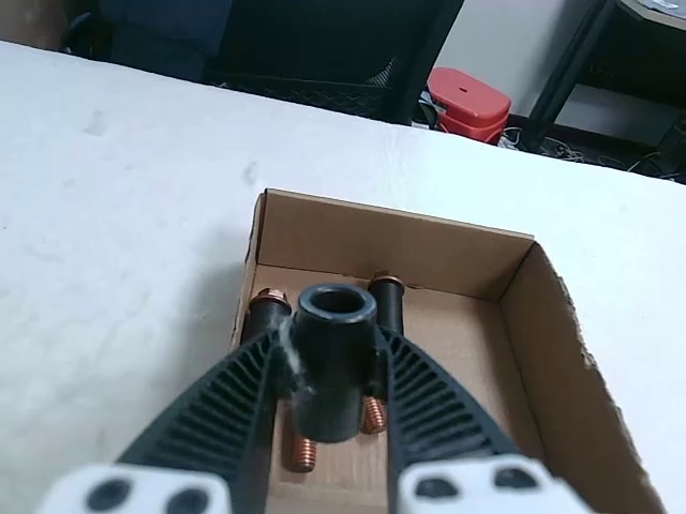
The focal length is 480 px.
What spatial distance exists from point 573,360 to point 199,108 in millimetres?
335

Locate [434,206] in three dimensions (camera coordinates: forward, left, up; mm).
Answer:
(373, -63, 40)

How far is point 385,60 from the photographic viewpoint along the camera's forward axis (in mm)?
665

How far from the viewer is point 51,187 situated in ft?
0.96

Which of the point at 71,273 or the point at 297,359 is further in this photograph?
the point at 71,273

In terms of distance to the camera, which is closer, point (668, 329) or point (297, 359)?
point (297, 359)

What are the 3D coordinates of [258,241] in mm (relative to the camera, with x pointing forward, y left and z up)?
(264, 51, 9)

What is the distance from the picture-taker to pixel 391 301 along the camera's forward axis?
0.851 ft

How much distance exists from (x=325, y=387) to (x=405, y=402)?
32 millimetres

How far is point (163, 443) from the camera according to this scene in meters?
0.09

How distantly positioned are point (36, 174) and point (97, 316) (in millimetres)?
125

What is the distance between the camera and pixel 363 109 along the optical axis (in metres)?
0.73

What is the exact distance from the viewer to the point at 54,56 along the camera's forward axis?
41.1 centimetres

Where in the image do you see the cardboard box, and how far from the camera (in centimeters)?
(397,248), 27.8 centimeters

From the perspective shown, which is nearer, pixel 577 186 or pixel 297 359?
pixel 297 359

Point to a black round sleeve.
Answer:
[337, 317]

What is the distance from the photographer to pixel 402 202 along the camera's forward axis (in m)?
0.37

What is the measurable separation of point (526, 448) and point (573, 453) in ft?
0.07

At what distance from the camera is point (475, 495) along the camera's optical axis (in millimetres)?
72
